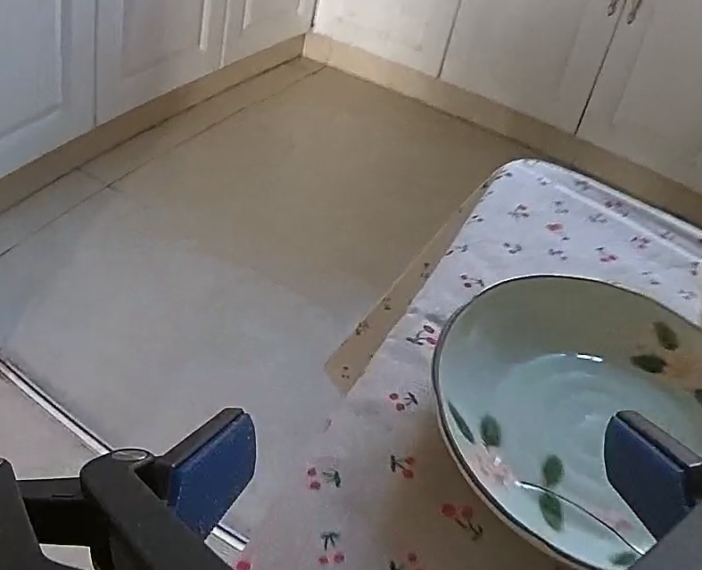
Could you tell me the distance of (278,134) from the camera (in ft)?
4.61

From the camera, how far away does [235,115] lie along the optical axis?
143.7cm

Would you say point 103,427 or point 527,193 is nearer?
point 527,193

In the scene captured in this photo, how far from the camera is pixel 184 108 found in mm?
1390

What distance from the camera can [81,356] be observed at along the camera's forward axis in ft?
2.84

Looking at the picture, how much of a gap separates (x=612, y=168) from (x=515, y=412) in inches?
57.66

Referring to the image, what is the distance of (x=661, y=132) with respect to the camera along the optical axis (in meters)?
1.43

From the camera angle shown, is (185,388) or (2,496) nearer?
(2,496)

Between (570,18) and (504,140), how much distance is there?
354mm

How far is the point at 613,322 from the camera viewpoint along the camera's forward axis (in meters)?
0.28

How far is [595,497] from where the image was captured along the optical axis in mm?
226

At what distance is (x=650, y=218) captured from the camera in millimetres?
385

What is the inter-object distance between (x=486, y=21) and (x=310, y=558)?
156.6cm

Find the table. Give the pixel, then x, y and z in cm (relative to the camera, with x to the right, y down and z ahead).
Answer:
(561, 222), at (12.1, -3.6, 36.3)

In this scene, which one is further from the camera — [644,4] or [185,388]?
[644,4]

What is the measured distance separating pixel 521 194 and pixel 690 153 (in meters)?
1.29

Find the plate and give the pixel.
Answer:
[597, 418]

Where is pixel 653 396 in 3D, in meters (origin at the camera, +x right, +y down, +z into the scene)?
(0.134, 0.052, 0.268)

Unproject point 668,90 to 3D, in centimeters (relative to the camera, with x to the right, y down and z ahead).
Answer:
(74.6, -46.5, 137.0)
